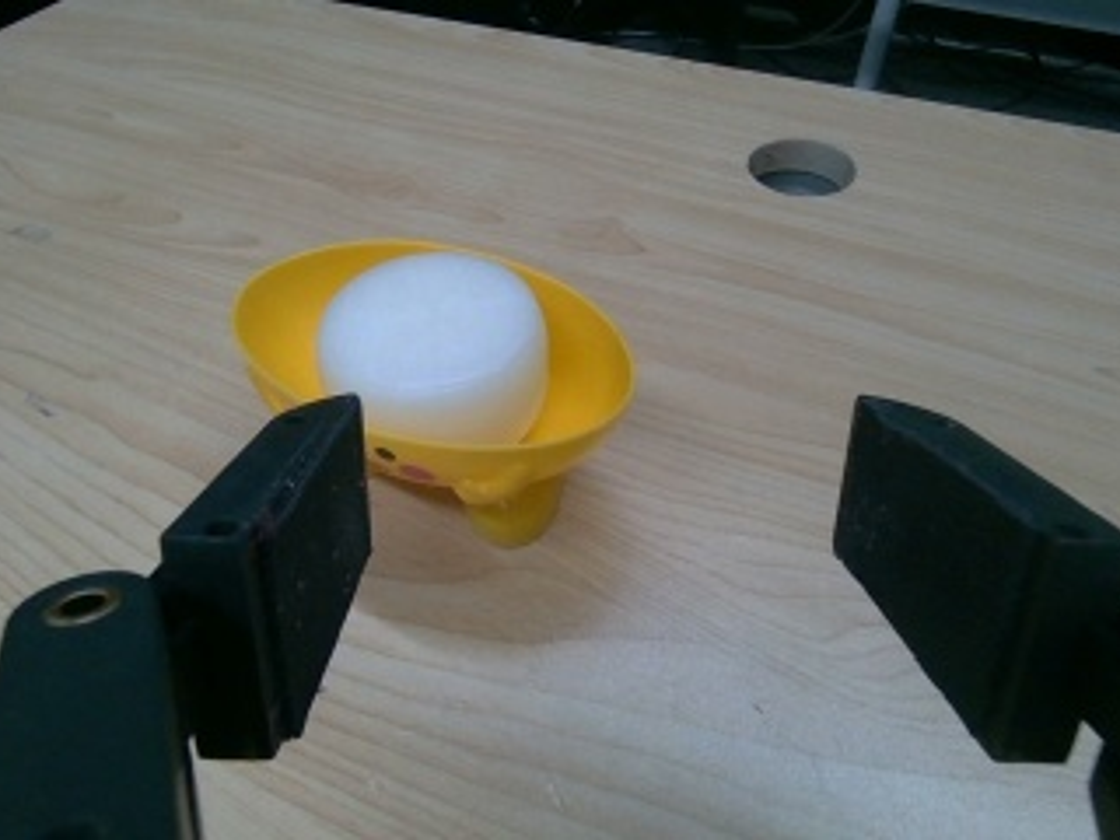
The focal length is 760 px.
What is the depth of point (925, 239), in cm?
32.1
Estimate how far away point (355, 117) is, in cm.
41.8
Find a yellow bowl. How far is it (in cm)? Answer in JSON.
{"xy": [502, 481], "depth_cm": 20.0}
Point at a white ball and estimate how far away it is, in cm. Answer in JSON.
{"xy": [432, 341], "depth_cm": 20.3}
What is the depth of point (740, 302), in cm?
30.2
